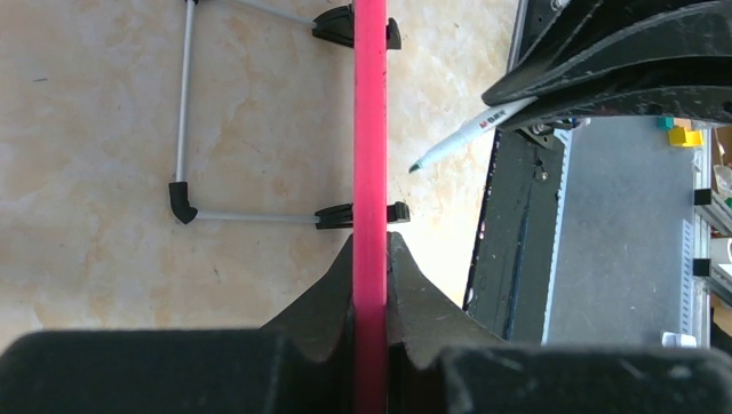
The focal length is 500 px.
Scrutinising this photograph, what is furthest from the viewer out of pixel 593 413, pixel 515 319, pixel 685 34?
pixel 515 319

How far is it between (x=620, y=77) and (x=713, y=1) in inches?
2.20

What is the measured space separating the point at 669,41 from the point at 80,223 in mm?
296

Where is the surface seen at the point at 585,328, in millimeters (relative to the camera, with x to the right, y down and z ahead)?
(253, 140, 572)

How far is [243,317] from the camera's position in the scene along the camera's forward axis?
321 millimetres

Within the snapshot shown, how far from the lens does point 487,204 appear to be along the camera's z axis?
48.6cm

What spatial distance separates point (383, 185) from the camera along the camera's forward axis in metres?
0.096

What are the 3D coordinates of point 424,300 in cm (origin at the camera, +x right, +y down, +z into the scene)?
(1.1, 1.8, 9.7)

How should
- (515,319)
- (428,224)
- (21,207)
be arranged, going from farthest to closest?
1. (515,319)
2. (428,224)
3. (21,207)

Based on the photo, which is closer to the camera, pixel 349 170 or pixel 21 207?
pixel 21 207

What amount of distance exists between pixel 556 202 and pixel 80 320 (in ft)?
1.559

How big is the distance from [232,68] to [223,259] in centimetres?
12.7

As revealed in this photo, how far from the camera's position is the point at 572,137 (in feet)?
1.955

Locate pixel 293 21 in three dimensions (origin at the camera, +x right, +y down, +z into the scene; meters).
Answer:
(-0.054, -0.139, 0.363)

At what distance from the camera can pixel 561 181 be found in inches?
22.45

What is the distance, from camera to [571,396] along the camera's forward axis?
0.032 m

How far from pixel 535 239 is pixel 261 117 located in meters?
0.329

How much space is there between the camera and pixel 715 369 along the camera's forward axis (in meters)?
0.034

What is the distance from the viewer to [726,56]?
192 mm

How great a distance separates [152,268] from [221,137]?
0.091 metres

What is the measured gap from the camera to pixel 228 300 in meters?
0.315

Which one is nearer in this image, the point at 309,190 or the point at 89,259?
the point at 89,259

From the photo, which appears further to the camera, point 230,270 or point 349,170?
point 349,170
